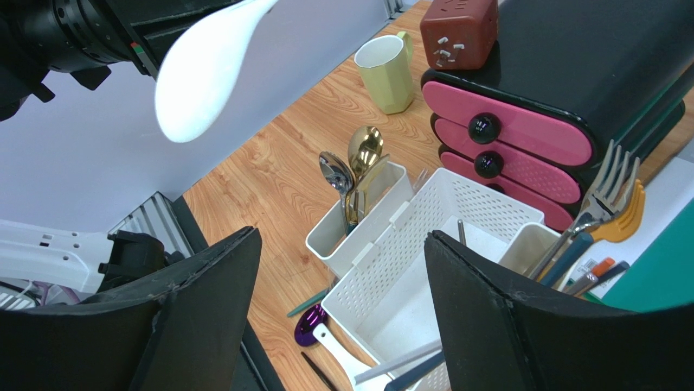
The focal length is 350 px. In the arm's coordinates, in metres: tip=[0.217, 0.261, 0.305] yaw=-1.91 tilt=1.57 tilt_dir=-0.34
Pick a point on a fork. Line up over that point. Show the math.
Fork: at (603, 208)
Spot straight below the gripper: (444, 377)
Offset right in the picture ≈ 0.144 m
Offset up in the picture ≈ 0.059 m
Picture right, in the arm's axes = (cos(yaw), sin(yaw)) = (cos(-1.91), sin(-1.91)) = (-0.333, -0.943)
Picture up, in the arm's axes = (-sin(yaw), cos(yaw)) = (0.943, -0.333)
Move = offset right * picture right + offset up * picture up = 0.144 * (-0.333, -0.943) + 0.059 * (0.943, -0.333) = (0.008, -0.155) m
Target = tip + move = (0.217, 0.261) + (0.008, -0.155) = (0.225, 0.106) m
Distance to move = sqrt(0.008^2 + (-0.155)^2) = 0.155 m
Lined up before moving (within 0.02 m)? 0.155 >= 0.02, so no
